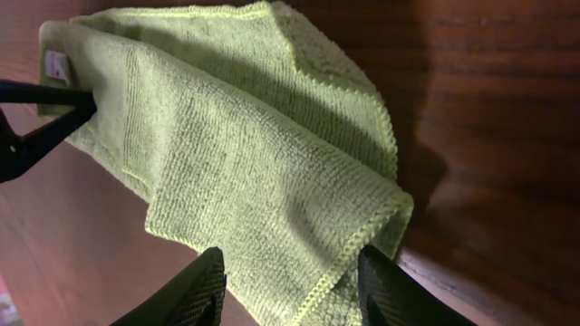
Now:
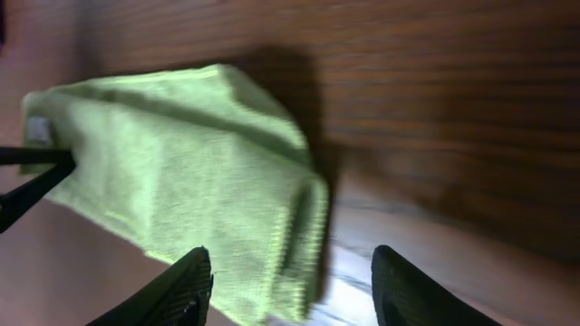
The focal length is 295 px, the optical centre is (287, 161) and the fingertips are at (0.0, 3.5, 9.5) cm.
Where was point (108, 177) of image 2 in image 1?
[128, 130]
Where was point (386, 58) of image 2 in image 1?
out of view
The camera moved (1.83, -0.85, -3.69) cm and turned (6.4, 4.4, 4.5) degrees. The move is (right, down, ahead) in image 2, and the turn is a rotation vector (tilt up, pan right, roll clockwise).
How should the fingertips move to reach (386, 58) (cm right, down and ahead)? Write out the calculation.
Same point in image 1: out of view, so can't triangulate
Estimated depth ≈ 11.6 cm
Right of the camera = (x - centre x) × depth / focal length = (386 - 287) × 11.6 / 295 = 3.9 cm
Down from the camera = (y - centre y) × depth / focal length = (58 - 161) × 11.6 / 295 = -4.1 cm
From the fingertips = (right, down, depth) - fingertips = (3.9, -4.1, 11.6) - (0.0, 3.5, 9.5) = (3.9, -7.6, 2.1) cm
Between the fingers? no
